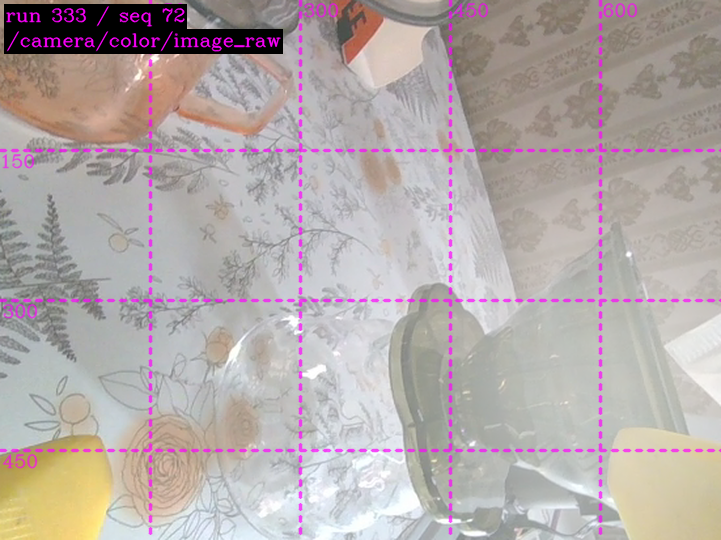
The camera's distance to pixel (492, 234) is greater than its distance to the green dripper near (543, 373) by 540 millimetres.
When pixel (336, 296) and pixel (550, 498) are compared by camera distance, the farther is pixel (550, 498).
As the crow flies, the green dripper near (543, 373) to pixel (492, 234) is 559 millimetres.
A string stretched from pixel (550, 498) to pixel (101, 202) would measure 427 millimetres.
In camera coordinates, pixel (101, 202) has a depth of 202 millimetres.
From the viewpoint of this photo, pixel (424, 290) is 204 millimetres away.
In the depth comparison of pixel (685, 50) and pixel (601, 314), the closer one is pixel (601, 314).
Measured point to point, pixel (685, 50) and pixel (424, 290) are 657 millimetres apart.
